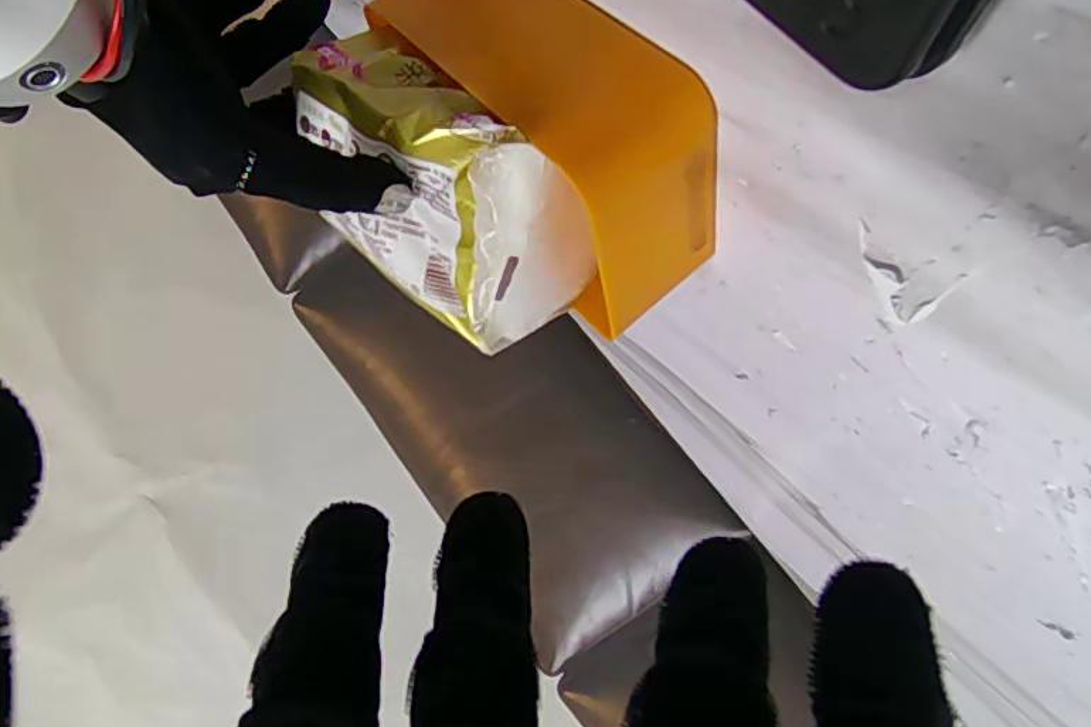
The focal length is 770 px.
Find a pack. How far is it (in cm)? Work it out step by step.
Pixel: (442, 200)
Edge pixels: (295, 65), (569, 307)
Size in pixels = sqrt((569 - 295)^2 + (307 - 65)^2) = 366 px
Actual size: about 15.1 cm
Distance from the camera = focal length * actual size / size in pixels = 770 * 15.1 / 366 = 31.8 cm
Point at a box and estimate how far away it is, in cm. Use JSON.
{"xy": [585, 101], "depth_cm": 28.1}
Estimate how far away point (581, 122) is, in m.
0.278
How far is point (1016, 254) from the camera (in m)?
0.202
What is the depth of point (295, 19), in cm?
35.1
